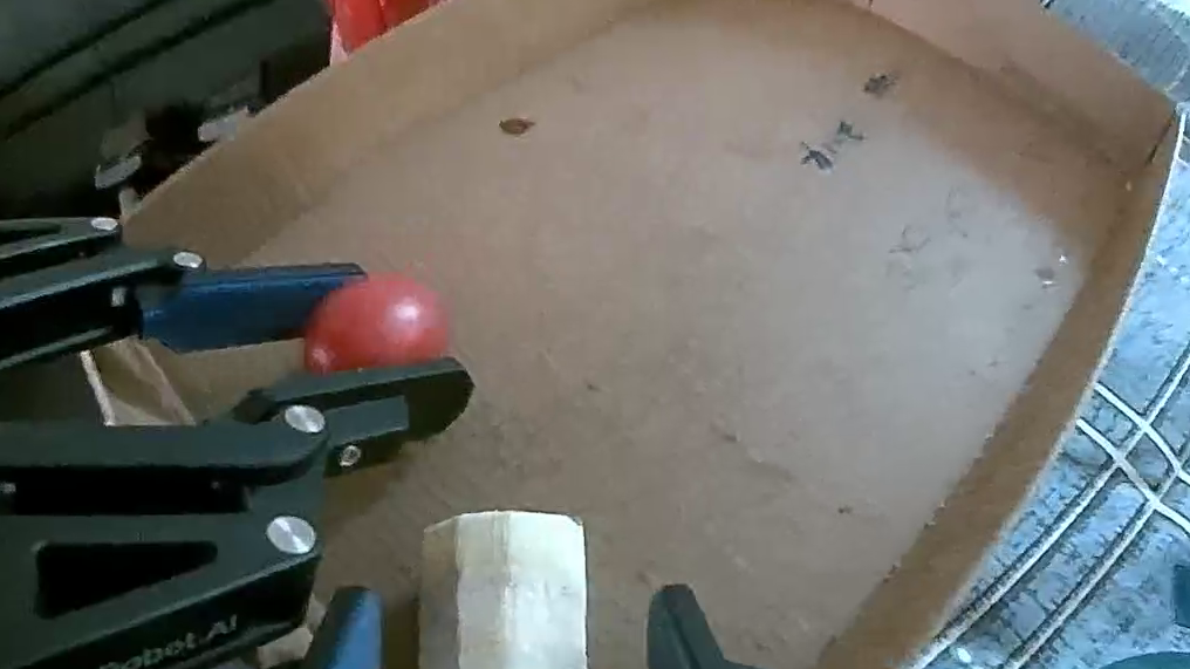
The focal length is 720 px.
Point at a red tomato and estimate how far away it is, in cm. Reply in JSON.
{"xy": [377, 322], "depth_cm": 15.0}
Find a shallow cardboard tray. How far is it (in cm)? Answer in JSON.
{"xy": [781, 222], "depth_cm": 18.3}
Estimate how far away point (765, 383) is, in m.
0.162
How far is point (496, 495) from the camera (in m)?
0.161
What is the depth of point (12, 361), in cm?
12.3
